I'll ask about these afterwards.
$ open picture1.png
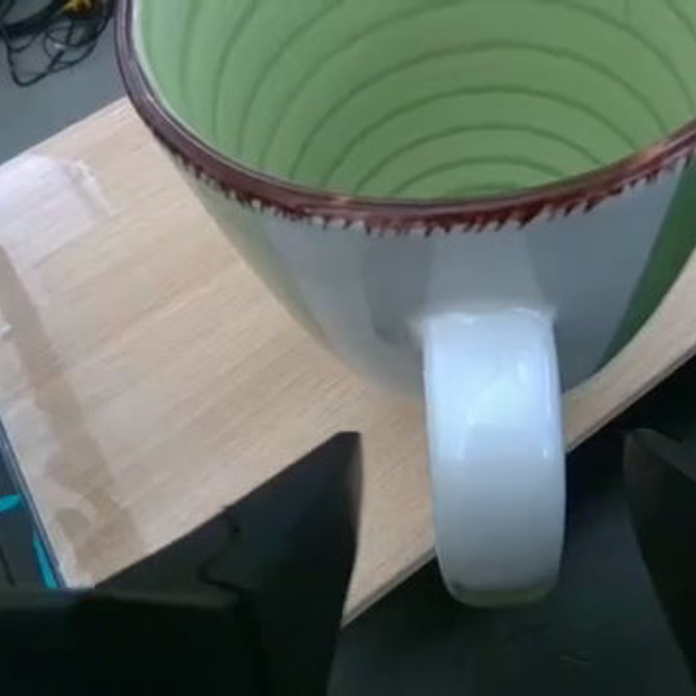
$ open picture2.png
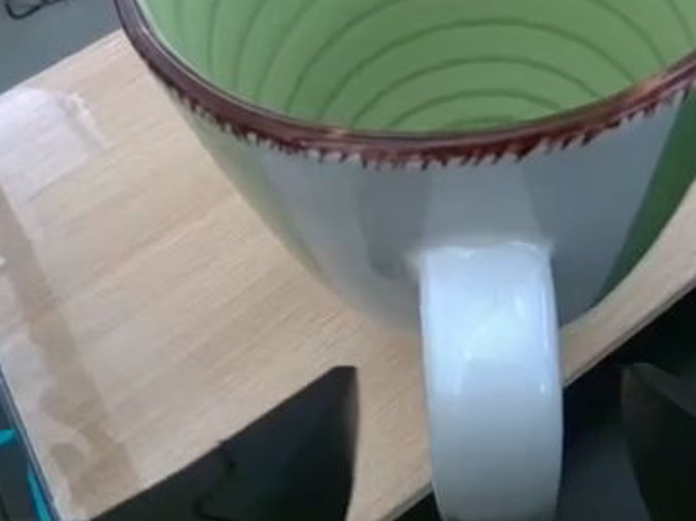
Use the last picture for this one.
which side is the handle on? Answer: right
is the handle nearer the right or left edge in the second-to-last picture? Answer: right
